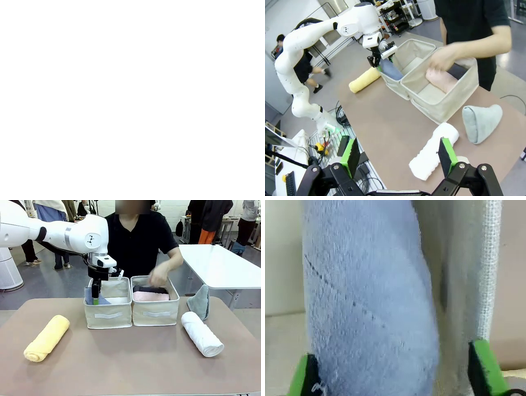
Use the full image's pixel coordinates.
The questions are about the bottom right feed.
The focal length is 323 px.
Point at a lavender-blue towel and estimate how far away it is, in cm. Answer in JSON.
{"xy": [361, 274], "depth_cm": 14.4}
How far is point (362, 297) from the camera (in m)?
0.141
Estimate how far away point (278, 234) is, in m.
0.254
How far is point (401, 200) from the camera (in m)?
0.166
